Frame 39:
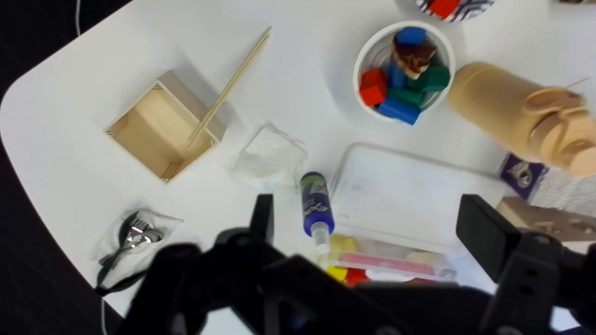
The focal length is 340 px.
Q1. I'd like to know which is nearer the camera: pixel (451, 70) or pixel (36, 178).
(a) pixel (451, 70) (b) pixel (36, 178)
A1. a

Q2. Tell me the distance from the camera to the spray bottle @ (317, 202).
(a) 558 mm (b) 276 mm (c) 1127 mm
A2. a

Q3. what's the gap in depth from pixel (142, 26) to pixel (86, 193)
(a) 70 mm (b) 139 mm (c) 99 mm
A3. b

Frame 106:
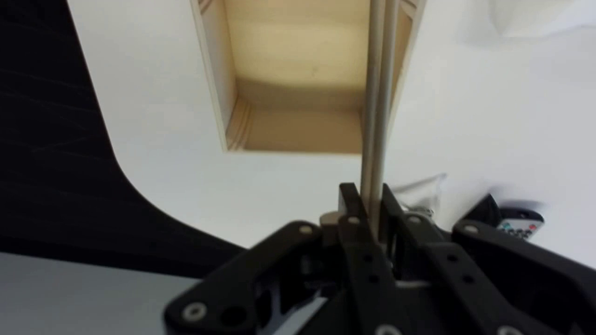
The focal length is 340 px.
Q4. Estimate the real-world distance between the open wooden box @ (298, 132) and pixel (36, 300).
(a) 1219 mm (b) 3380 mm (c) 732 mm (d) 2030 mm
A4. d

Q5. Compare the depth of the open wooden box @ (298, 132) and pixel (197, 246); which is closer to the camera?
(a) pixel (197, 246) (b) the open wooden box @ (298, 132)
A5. b

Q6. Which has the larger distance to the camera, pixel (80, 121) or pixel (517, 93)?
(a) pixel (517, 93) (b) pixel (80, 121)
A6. b

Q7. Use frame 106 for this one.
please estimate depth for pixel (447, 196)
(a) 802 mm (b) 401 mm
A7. b

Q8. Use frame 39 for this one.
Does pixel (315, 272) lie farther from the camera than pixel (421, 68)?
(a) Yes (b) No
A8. b

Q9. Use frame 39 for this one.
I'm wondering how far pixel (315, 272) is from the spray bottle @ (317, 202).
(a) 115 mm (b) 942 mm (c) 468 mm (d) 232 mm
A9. c

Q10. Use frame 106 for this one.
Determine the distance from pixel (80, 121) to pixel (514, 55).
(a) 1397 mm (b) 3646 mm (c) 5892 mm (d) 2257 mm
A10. a

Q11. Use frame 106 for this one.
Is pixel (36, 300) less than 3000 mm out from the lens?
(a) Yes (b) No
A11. a

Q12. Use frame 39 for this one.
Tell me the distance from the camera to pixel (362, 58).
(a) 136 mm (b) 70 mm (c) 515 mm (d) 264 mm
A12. c

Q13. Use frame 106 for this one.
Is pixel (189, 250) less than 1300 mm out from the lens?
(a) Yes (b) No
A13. b

